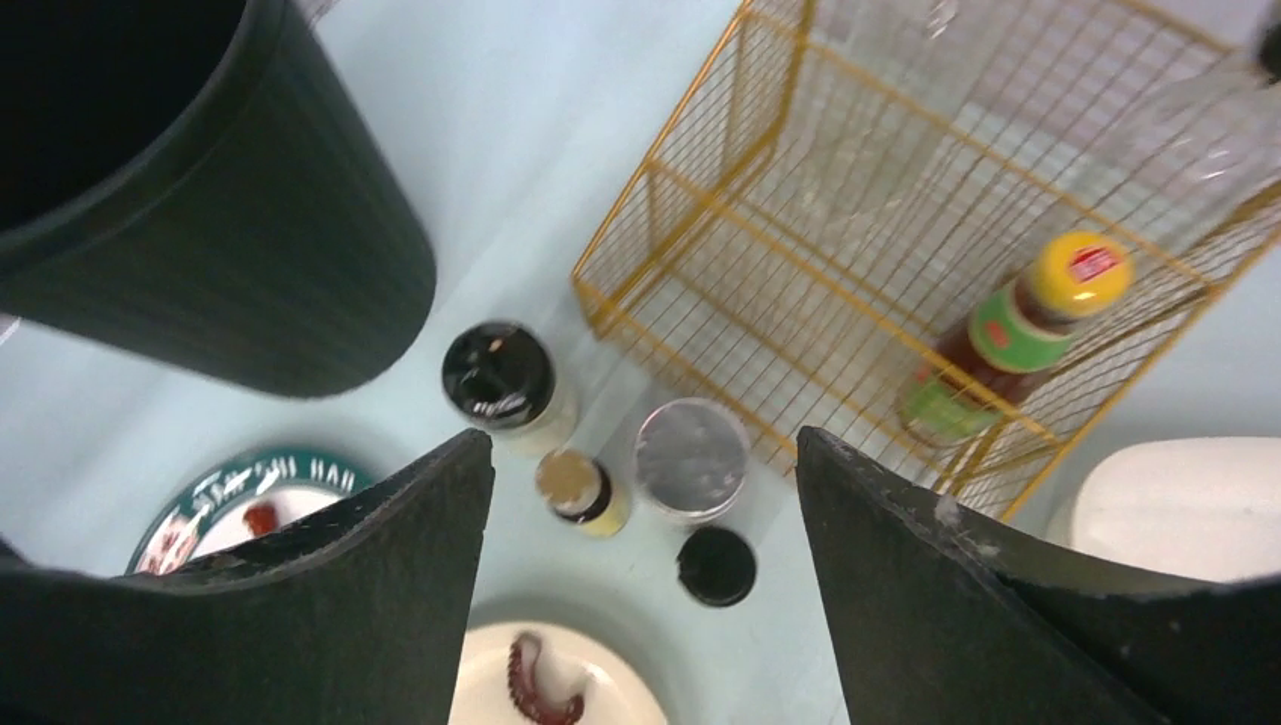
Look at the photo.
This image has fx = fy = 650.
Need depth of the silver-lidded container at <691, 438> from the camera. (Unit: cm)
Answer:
roughly 31.2 cm
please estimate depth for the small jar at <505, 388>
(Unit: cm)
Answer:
roughly 36.2 cm
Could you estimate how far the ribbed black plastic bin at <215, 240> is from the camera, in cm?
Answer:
roughly 28.0 cm
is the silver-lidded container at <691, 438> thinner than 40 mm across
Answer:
no
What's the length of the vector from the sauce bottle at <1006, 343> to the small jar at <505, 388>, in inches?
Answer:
roughly 9.9 in
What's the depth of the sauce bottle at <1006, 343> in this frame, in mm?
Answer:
roughly 289 mm
